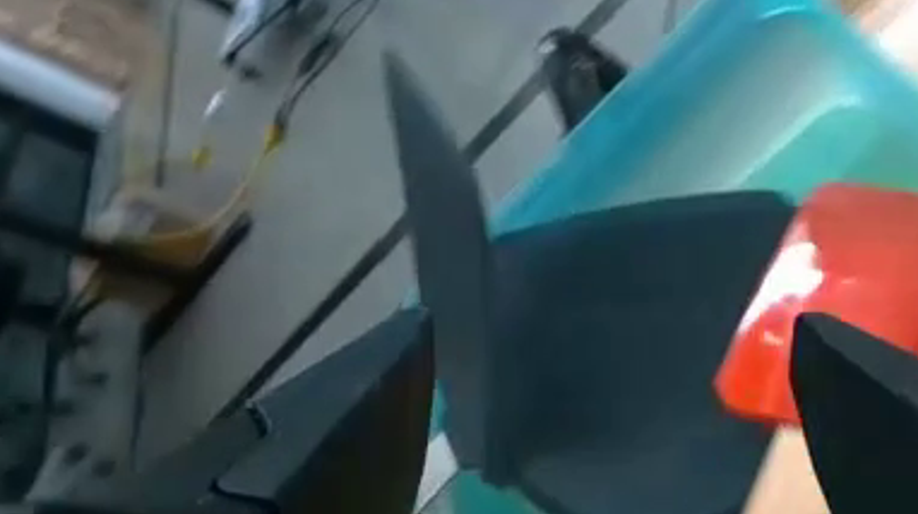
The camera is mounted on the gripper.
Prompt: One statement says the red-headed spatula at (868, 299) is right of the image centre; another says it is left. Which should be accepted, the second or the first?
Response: the first

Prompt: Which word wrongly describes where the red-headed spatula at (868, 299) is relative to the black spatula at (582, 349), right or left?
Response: left

